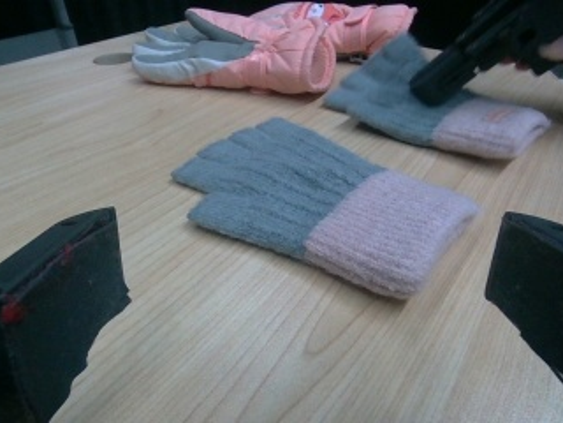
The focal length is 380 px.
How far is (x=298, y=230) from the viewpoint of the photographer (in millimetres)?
179

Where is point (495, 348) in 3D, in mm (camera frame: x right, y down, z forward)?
(81, 51, 146)

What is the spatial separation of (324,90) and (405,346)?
0.262 metres

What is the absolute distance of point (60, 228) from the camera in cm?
7.8

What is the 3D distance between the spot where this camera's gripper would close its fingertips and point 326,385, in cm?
5.7

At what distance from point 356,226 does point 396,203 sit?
0.084 ft

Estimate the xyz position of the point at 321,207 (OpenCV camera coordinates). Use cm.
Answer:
(2.0, -0.2, 19.2)

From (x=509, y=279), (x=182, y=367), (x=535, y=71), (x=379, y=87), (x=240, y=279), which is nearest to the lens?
(x=509, y=279)

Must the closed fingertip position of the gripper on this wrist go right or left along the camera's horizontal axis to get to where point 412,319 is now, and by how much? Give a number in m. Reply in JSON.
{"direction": "right", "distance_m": 0.047}

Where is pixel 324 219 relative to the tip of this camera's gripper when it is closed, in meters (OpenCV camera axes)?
(0.014, -0.004, 0.068)

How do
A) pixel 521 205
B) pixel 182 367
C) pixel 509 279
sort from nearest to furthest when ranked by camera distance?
1. pixel 509 279
2. pixel 182 367
3. pixel 521 205

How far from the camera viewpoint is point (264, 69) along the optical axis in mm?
325

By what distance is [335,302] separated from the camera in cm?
16.2

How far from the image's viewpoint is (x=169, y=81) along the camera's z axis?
357 millimetres

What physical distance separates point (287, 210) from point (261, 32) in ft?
0.789

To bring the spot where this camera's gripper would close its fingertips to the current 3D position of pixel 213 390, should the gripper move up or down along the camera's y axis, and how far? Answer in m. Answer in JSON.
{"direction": "down", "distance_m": 0.054}

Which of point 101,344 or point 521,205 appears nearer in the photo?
point 101,344

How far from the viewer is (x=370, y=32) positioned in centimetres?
38.6

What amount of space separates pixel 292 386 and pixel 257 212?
0.285 feet

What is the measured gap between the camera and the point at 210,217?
0.194 meters

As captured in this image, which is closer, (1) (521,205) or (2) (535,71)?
(1) (521,205)

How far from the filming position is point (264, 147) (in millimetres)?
245

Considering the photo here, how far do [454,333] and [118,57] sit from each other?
1.486 feet

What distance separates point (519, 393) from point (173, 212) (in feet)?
0.566

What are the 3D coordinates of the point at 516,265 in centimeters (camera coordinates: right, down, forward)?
(5.2, 1.2, 8.6)

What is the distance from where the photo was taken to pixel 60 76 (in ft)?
1.279
